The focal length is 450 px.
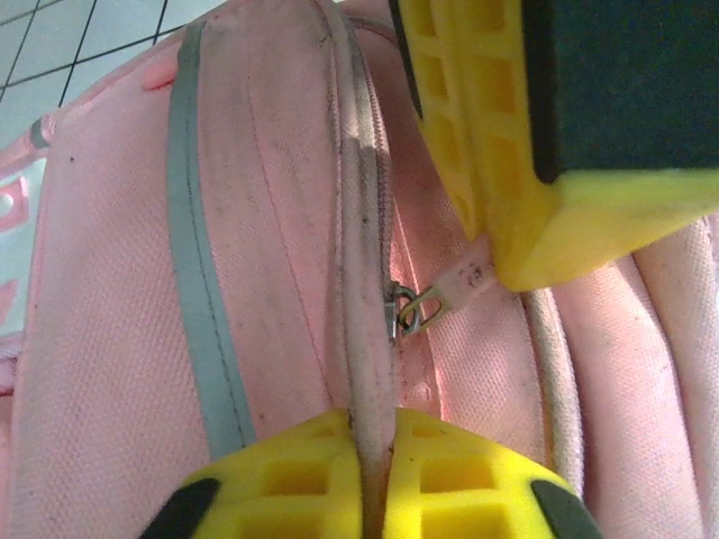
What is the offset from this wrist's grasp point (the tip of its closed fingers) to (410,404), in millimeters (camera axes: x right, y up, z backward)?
(11, 3, -9)

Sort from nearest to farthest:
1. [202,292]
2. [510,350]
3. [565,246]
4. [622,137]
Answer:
[622,137], [565,246], [510,350], [202,292]

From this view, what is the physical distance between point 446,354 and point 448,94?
0.187 ft

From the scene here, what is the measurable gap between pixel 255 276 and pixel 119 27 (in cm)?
39.5

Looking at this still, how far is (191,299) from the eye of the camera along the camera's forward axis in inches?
4.81

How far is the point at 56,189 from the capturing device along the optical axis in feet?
0.568

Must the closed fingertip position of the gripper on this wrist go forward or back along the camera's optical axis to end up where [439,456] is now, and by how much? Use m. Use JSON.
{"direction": "back", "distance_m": 0.022}

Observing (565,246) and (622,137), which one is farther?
(565,246)

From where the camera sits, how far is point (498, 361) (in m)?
0.101

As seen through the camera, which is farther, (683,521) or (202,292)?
(202,292)

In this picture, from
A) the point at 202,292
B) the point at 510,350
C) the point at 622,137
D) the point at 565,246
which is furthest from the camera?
the point at 202,292

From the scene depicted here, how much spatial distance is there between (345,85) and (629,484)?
112 mm

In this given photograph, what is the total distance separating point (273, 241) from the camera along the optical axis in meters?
0.123

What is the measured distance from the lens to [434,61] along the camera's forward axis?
8.3cm

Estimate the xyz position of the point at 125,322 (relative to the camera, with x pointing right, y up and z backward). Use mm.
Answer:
(-69, -15, -131)

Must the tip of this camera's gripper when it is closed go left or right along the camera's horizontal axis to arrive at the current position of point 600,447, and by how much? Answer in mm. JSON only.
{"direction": "right", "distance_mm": 51}

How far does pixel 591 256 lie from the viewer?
81 millimetres

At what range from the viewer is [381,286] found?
91 mm

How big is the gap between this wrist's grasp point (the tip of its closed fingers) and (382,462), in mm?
19

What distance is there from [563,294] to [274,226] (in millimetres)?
77

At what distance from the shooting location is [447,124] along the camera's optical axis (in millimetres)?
88

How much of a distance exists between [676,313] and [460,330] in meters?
0.050

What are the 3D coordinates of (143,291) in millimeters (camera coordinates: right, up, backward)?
(-64, -6, -132)

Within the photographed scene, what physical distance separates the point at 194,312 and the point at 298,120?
0.202ft

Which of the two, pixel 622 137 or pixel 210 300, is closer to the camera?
pixel 622 137

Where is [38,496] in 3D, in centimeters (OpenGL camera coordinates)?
(-9.0, -6.3, -12.4)

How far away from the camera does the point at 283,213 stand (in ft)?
0.406
